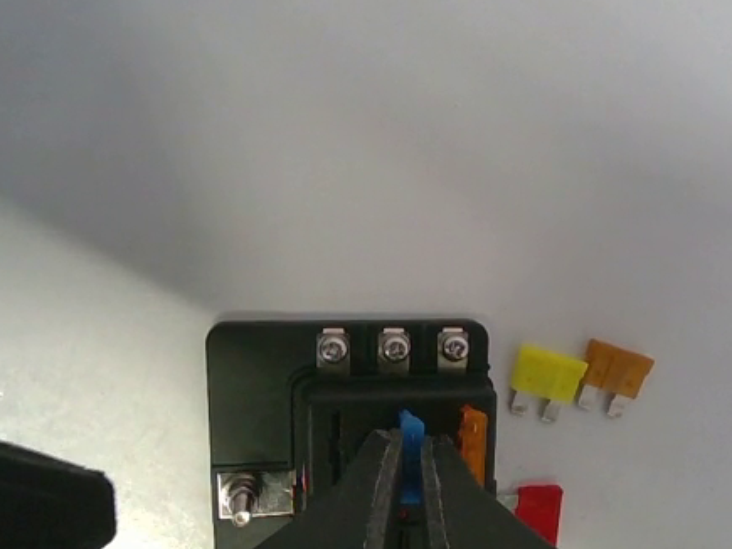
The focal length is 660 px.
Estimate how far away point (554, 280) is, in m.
0.176
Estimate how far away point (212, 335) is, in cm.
15.8
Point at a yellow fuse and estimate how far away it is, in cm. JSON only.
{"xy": [549, 376], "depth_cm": 17.7}
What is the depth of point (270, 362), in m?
0.161
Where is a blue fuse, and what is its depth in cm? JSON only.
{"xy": [411, 426], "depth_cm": 15.0}
